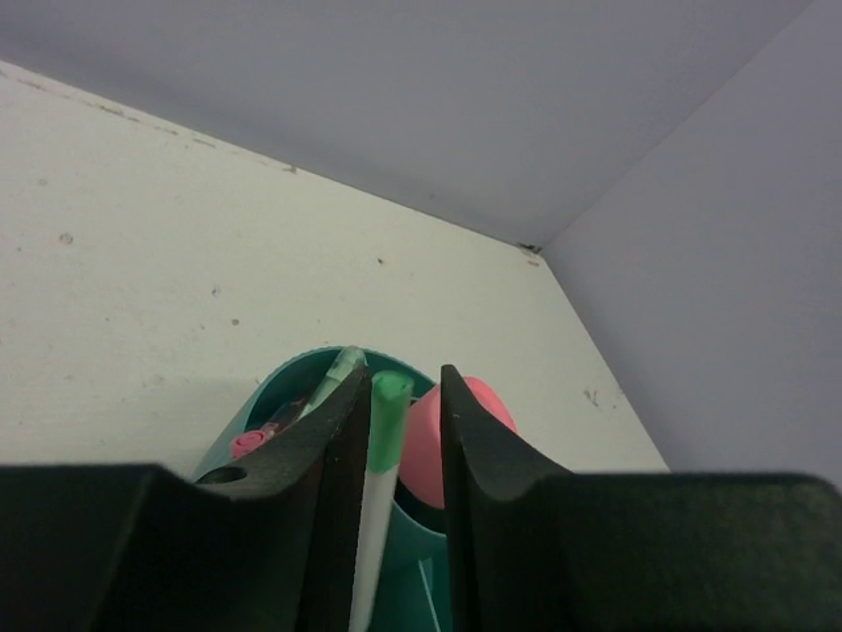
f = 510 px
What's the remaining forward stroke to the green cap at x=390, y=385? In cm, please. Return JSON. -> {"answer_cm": 0.5}
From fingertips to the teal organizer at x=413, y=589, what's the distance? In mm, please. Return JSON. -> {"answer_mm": 99}
